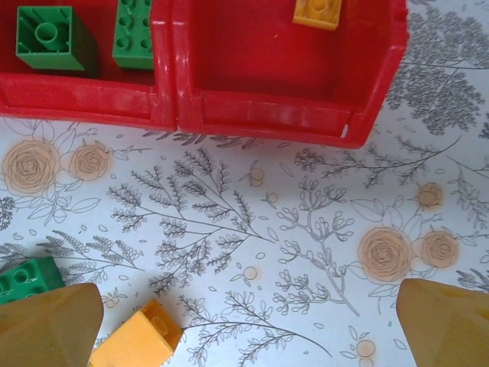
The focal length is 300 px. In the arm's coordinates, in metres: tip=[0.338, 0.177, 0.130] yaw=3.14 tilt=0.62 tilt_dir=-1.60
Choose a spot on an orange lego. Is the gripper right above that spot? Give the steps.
Orange lego: pixel (145, 342)
Spot straight below the gripper: (245, 265)
Offset right in the image ≈ -0.058 m
Offset up in the image ≈ -0.039 m
Image right, in the arm's axes = (cos(yaw), sin(yaw)) = (cos(3.14), sin(3.14)) = (-1.000, 0.002)
Image up, in the arm's axes = (-sin(yaw), cos(yaw)) = (-0.002, -1.000)
Move = offset right × image right + offset up × image up = -0.058 × (-1.000, 0.002) + (-0.039) × (-0.002, -1.000) = (0.058, 0.039) m
Goal = tip + move = (0.338, 0.177) + (0.058, 0.039) = (0.396, 0.216) m
Length of the move = √(0.058² + 0.039²) = 0.070 m
Lined up (within 0.02 m)? 0.070 ≥ 0.02, so no
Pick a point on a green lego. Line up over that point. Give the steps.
Green lego: pixel (55, 41)
Spot straight below the gripper: (245, 265)
Offset right in the image ≈ -0.113 m
Offset up in the image ≈ 0.137 m
Image right, in the arm's axes = (cos(yaw), sin(yaw)) = (cos(3.14), sin(3.14)) = (-1.000, 0.002)
Image up, in the arm's axes = (-sin(yaw), cos(yaw)) = (-0.002, -1.000)
Move = offset right × image right + offset up × image up = -0.113 × (-1.000, 0.002) + 0.137 × (-0.002, -1.000) = (0.113, -0.137) m
Goal = tip + move = (0.338, 0.177) + (0.113, -0.137) = (0.451, 0.040) m
Length of the move = √(0.113² + (-0.137)²) = 0.178 m
Lined up before the move (within 0.02 m)? 0.178 ≥ 0.02, so no
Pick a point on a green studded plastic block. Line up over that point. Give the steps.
Green studded plastic block: pixel (133, 47)
Spot straight below the gripper: (245, 265)
Offset right in the image ≈ -0.074 m
Offset up in the image ≈ 0.148 m
Image right, in the arm's axes = (cos(yaw), sin(yaw)) = (cos(3.14), sin(3.14)) = (-1.000, 0.002)
Image up, in the arm's axes = (-sin(yaw), cos(yaw)) = (-0.002, -1.000)
Move = offset right × image right + offset up × image up = -0.074 × (-1.000, 0.002) + 0.148 × (-0.002, -1.000) = (0.074, -0.148) m
Goal = tip + move = (0.338, 0.177) + (0.074, -0.148) = (0.412, 0.029) m
Length of the move = √(0.074² + (-0.148)²) = 0.165 m
Lined up before the move (within 0.02 m)? 0.165 ≥ 0.02, so no
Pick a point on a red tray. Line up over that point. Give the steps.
Red tray: pixel (240, 70)
Spot straight below the gripper: (245, 265)
Offset right in the image ≈ -0.001 m
Offset up in the image ≈ 0.142 m
Image right, in the arm's axes = (cos(yaw), sin(yaw)) = (cos(3.14), sin(3.14)) = (-1.000, 0.002)
Image up, in the arm's axes = (-sin(yaw), cos(yaw)) = (-0.002, -1.000)
Move = offset right × image right + offset up × image up = -0.001 × (-1.000, 0.002) + 0.142 × (-0.002, -1.000) = (0.001, -0.142) m
Goal = tip + move = (0.338, 0.177) + (0.001, -0.142) = (0.339, 0.035) m
Length of the move = √(0.001² + (-0.142)²) = 0.142 m
Lined up before the move (within 0.02 m)? 0.142 ≥ 0.02, so no
